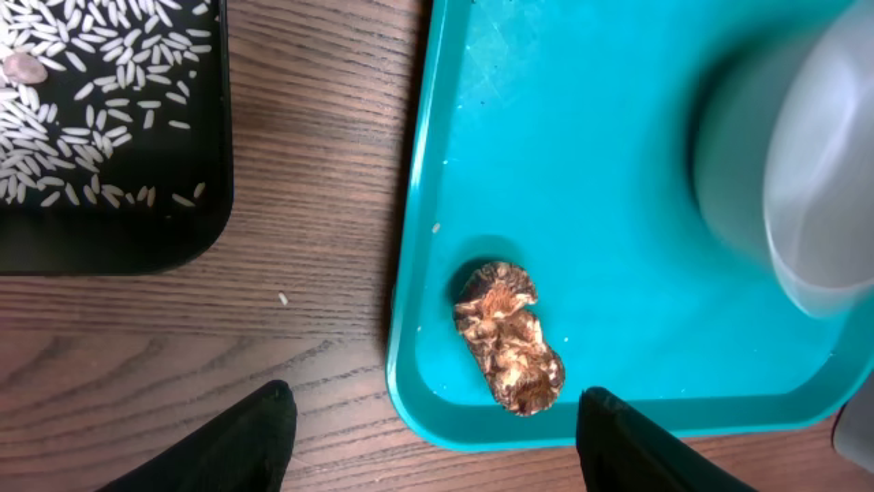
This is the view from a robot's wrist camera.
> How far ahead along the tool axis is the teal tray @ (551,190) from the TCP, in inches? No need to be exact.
4 in
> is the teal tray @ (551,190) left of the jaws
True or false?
false
